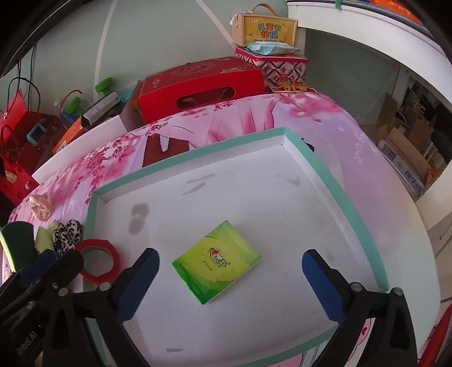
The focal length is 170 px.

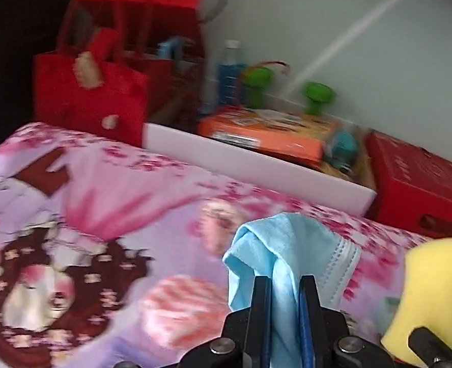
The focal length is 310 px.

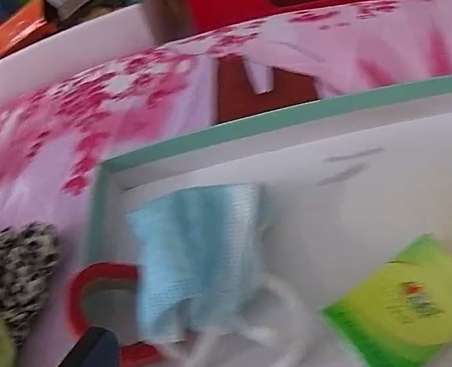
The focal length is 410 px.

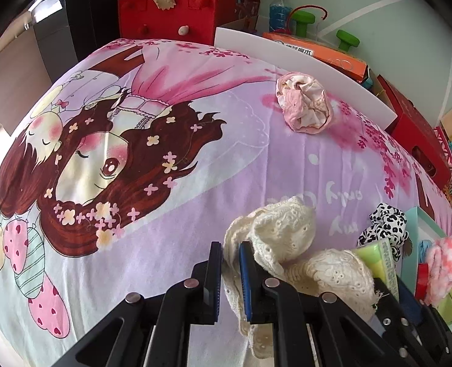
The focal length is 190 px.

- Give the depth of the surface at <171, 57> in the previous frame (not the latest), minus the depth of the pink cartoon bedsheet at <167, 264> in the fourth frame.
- 253 mm
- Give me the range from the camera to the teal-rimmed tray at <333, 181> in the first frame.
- ~161 mm
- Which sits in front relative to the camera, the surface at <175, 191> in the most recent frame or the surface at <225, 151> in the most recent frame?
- the surface at <175, 191> in the most recent frame
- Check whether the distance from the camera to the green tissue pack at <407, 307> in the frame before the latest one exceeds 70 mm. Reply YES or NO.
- YES
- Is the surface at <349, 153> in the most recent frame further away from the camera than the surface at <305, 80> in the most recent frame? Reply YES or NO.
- YES
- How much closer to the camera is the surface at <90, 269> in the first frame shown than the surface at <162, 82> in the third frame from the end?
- 408 mm
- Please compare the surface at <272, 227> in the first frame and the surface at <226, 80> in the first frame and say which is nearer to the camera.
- the surface at <272, 227> in the first frame
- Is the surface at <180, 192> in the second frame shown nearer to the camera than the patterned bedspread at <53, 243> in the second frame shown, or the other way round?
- the patterned bedspread at <53, 243> in the second frame shown
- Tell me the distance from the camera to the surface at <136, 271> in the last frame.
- ~112 mm
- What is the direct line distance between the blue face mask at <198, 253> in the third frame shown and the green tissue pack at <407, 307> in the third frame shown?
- ~96 mm
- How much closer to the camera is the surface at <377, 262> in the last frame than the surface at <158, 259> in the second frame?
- 246 mm
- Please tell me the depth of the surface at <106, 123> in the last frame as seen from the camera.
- ~166 mm
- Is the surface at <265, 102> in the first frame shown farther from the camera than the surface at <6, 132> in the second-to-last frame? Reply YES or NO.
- NO
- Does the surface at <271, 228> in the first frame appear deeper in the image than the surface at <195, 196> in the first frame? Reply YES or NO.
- NO
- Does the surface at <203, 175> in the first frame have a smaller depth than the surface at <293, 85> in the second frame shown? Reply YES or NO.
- YES
